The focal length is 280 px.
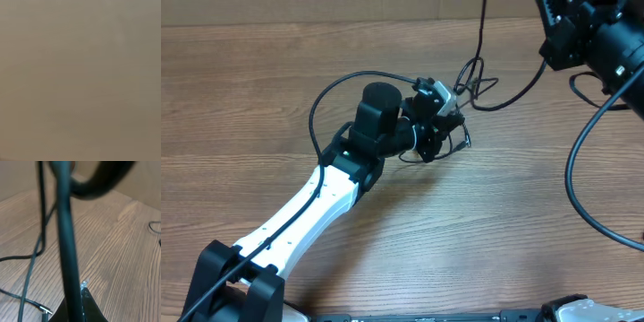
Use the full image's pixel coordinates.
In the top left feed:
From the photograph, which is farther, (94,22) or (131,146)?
(131,146)

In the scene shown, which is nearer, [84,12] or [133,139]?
[84,12]

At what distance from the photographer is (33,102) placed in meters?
0.80

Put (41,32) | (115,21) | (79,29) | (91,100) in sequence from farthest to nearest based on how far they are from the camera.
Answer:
1. (91,100)
2. (41,32)
3. (79,29)
4. (115,21)

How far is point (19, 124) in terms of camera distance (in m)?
0.90

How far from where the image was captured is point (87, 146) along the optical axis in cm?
81.3

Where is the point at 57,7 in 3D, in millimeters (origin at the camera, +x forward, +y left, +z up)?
(574, 46, 146)

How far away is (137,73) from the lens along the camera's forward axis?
0.59 m

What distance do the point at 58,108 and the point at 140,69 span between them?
0.927 ft

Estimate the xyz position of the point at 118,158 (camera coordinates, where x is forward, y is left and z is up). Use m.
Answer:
(0.785, -0.109, -0.222)

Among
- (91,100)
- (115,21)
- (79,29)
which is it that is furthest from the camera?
(91,100)

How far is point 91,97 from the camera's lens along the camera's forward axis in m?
0.69

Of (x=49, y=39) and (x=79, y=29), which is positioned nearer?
(x=79, y=29)

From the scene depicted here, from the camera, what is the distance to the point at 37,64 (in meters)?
0.70

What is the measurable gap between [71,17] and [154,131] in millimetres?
330

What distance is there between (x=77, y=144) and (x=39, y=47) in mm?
326

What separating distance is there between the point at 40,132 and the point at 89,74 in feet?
1.05

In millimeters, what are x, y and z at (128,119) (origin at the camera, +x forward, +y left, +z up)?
(675, -118, -95)

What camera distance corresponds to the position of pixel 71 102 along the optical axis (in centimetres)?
72.8

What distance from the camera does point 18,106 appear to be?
2.744 ft

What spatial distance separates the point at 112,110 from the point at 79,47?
0.593 feet

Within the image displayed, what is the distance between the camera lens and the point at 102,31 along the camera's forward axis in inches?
22.09

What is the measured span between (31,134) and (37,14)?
44.1 cm
